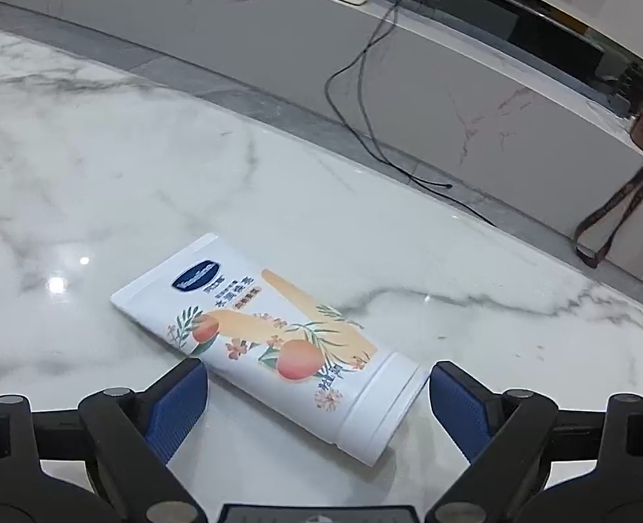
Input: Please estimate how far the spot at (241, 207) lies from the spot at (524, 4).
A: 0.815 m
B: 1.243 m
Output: B
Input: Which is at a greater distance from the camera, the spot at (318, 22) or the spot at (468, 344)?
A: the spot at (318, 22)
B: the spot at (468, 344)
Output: A
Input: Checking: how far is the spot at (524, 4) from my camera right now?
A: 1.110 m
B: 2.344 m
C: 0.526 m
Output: A
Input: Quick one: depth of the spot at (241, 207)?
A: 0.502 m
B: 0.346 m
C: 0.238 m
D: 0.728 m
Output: C
